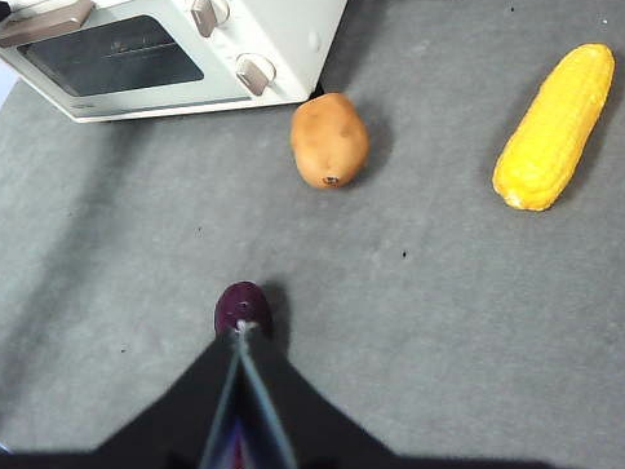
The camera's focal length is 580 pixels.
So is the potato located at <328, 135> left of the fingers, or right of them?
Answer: Right
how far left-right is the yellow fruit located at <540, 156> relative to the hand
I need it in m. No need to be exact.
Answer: Right: 0.19 meters
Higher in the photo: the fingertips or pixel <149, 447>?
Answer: The fingertips
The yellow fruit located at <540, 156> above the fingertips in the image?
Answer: Yes
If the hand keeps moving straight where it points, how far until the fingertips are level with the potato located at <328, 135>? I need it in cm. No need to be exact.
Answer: 34 centimeters
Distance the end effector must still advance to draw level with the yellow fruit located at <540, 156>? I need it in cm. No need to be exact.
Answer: 25 centimeters
